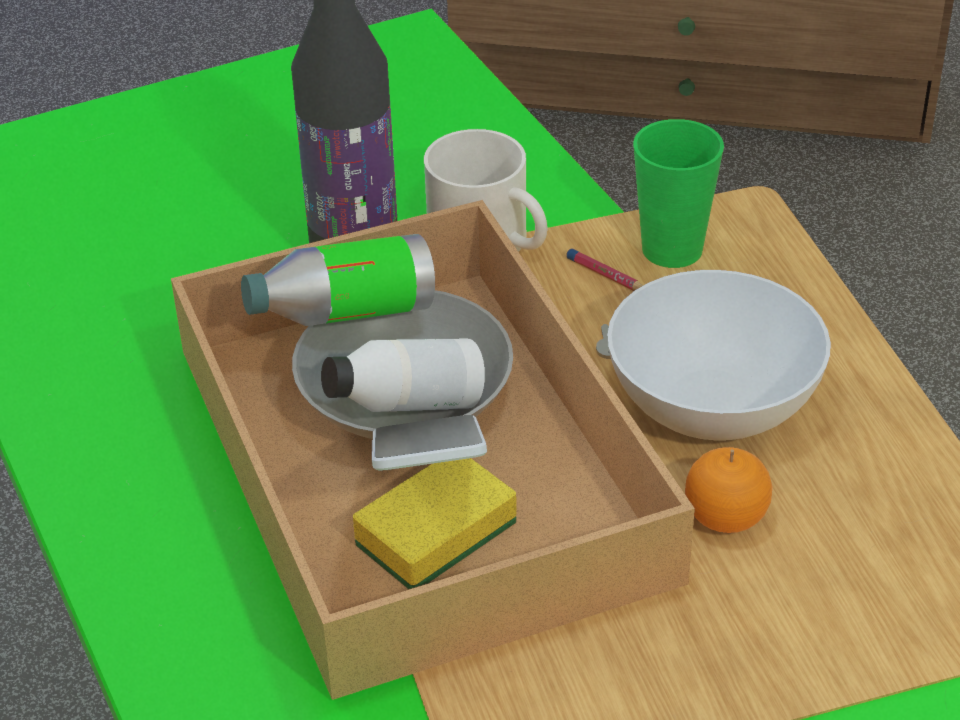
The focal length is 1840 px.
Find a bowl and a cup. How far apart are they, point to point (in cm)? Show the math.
Bowl: pixel (718, 352), depth ~ 144.6 cm
Cup: pixel (676, 190), depth ~ 148.0 cm
Gap across the image ~ 13.4 cm
Depth gap = 148.0 - 144.6 = 3.4 cm
Straight-line distance = sqrt(gap across the image**2 + depth gap**2) = sqrt(13.4**2 + 3.4**2) = 13.8 cm
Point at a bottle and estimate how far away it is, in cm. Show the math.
Position in the image: (345, 281)
Edges: (242, 296), (433, 268)
Apparent size = sqrt((433 - 242)**2 + (296 - 268)**2) = 193 px
True size ~ 14.6 cm
Distance = focal length * true size / apparent size = 1840 * 14.6 / 193 = 139.2 cm
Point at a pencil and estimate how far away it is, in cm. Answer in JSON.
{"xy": [603, 269], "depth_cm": 153.0}
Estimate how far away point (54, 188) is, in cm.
165.3
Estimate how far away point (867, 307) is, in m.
2.764
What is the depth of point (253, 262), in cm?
143.9
